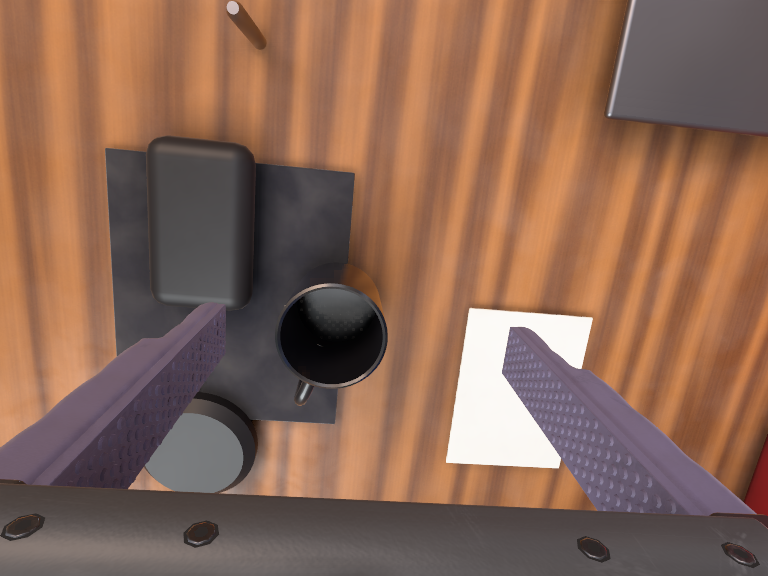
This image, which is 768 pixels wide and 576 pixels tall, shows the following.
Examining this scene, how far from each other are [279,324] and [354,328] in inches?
4.36

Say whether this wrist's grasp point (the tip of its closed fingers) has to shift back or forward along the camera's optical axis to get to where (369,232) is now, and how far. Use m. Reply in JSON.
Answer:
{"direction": "forward", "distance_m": 0.224}

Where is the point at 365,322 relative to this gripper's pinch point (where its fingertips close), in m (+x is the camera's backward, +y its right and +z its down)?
(-0.235, -0.011, 0.010)

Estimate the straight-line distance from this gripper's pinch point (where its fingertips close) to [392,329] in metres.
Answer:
0.253

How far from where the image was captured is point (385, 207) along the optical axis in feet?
1.398

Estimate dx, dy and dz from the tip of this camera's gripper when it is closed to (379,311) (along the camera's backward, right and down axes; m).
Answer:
(-0.141, 0.003, -0.006)

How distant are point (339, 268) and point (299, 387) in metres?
0.113

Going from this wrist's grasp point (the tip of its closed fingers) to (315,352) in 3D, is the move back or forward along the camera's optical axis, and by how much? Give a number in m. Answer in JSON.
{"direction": "forward", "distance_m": 0.203}

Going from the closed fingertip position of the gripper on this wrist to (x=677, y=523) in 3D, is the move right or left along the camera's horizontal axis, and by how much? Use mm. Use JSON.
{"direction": "right", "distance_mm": 57}

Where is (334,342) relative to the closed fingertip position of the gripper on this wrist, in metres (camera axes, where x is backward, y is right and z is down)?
(-0.237, -0.042, 0.030)

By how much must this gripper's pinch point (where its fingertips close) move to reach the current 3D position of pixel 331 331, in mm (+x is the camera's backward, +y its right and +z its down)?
(-236, -45, 19)

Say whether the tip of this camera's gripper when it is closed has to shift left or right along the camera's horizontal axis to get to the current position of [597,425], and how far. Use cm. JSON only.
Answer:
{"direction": "right", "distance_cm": 6.9}

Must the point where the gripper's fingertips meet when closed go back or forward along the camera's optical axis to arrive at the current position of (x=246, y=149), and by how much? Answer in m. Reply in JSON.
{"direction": "forward", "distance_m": 0.173}

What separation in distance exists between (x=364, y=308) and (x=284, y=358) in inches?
4.31

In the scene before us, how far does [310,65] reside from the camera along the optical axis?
391 mm

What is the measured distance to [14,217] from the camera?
41.0cm

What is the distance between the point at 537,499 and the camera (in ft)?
1.714

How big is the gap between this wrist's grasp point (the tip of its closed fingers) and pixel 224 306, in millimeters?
66

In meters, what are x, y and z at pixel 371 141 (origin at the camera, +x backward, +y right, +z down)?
(-0.410, -0.011, -0.134)

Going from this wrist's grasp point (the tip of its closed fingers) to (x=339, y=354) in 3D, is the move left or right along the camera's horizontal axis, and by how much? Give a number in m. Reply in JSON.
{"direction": "left", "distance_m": 0.034}
